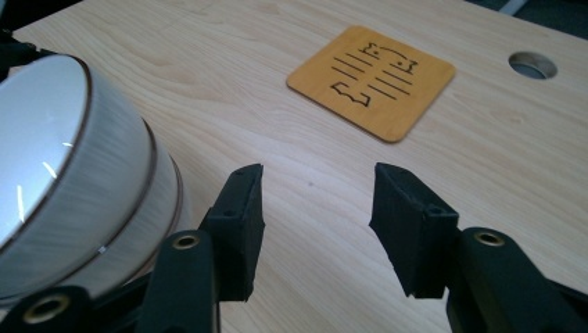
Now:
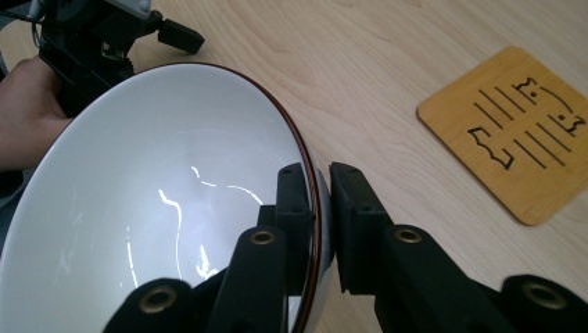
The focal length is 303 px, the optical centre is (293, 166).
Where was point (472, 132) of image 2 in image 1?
[333, 87]
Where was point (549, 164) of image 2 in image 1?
[398, 96]
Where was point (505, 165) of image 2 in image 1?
[365, 104]
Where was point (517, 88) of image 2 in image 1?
[363, 50]
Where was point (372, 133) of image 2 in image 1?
[251, 107]
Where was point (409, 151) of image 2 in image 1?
[285, 113]
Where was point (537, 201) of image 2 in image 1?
[395, 123]
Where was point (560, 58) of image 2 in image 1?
[391, 28]
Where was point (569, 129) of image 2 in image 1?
[407, 70]
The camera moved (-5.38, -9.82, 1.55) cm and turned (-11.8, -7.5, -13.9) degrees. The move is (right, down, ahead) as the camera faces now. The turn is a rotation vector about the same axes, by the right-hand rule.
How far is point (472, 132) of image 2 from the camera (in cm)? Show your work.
Match in image 1: (333, 87)
Lens distortion: small
Without the rotation = (333, 87) rotated by (11.8, 7.5, 13.9) degrees = (407, 31)
Shift in y = 31 - 132 = -101 px
Pixels from centre = 31 - 166 = -135 px
Depth = (focal length * move down - pixels from centre * move ahead) / shift = (303 * (-9.82) - (-135) * 1.55) / (-101) = (-2975.46 - (-209.25)) / (-101) = -2766.21 / (-101) = 27.4 cm
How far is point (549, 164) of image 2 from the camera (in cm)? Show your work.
Match in image 1: (398, 96)
Lens distortion: small
Without the rotation = (398, 96) rotated by (11.8, 7.5, 13.9) degrees = (477, 57)
Shift in y = 57 - 164 = -107 px
Pixels from centre = 57 - 166 = -109 px
Depth = (focal length * move down - pixels from centre * move ahead) / shift = (303 * (-9.82) - (-109) * 1.55) / (-107) = (-2975.46 - (-168.95)) / (-107) = -2806.51 / (-107) = 26.2 cm
